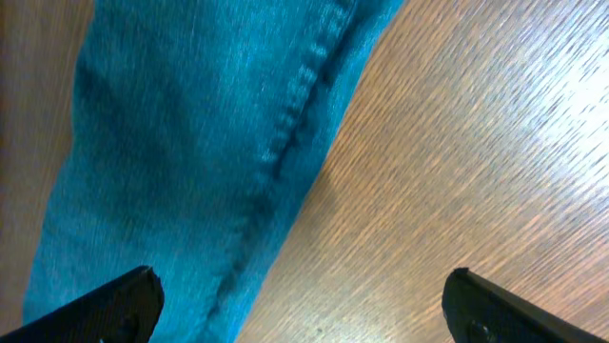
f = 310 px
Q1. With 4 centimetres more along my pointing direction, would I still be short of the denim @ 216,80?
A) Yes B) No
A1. A) Yes

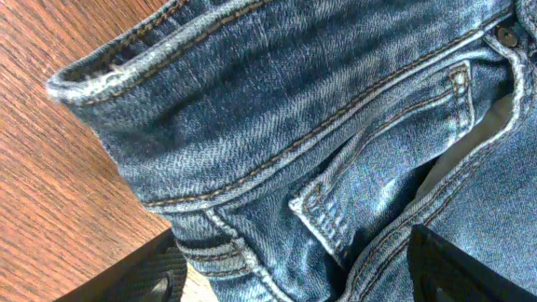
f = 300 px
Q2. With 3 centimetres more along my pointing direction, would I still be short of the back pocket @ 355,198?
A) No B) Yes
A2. A) No

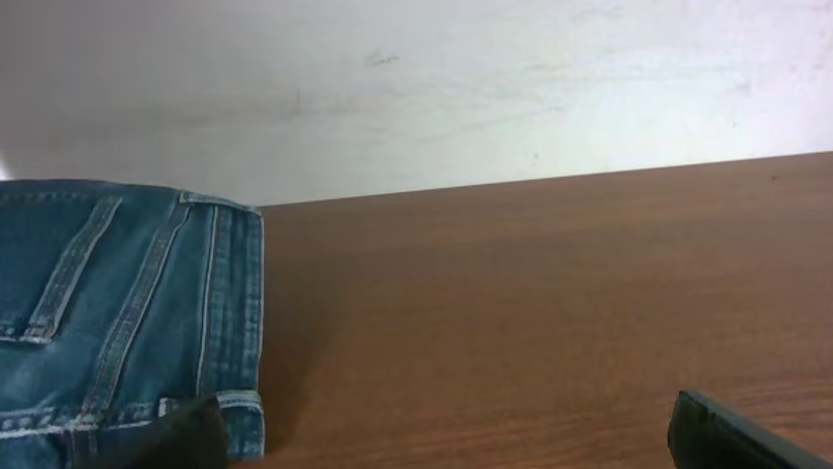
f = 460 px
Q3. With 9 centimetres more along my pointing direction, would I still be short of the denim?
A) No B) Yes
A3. B) Yes

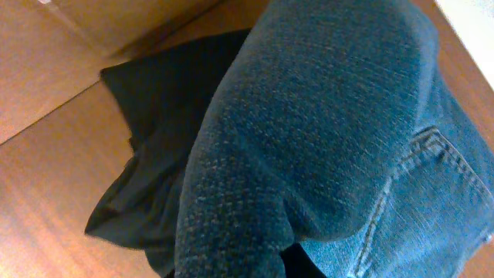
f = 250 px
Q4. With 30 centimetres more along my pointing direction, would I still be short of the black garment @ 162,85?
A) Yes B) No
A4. B) No

